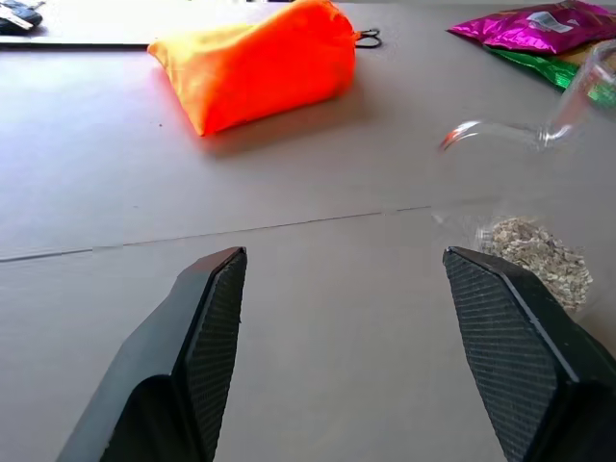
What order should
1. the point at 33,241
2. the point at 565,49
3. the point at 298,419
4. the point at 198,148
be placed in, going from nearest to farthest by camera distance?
the point at 298,419 → the point at 33,241 → the point at 198,148 → the point at 565,49

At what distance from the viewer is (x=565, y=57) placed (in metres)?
0.393

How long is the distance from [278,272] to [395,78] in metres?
0.268

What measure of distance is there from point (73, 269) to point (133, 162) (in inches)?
3.65

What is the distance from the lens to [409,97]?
36.0 centimetres

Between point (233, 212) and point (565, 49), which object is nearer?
point (233, 212)

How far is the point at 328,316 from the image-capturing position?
198mm

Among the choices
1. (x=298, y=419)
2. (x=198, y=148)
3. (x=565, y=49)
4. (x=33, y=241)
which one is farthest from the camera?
(x=565, y=49)

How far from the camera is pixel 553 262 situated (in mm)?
201

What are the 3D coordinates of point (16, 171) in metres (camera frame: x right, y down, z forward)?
(-0.190, -0.039, 0.245)

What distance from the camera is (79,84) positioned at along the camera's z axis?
12.73 inches

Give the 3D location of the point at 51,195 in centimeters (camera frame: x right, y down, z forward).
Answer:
(-16.0, -2.2, 23.4)

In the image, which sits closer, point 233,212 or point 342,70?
point 233,212

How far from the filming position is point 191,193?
0.248m

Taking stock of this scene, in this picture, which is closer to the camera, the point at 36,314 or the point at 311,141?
the point at 36,314

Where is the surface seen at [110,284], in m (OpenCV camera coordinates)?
(-0.104, 0.028, 0.198)

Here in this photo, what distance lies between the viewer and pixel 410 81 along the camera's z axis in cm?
38.4

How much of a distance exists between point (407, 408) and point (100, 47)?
1.338 ft

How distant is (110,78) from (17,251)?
196 millimetres

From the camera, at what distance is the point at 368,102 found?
345 mm

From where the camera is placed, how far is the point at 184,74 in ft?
0.922

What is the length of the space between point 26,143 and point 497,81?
0.433m
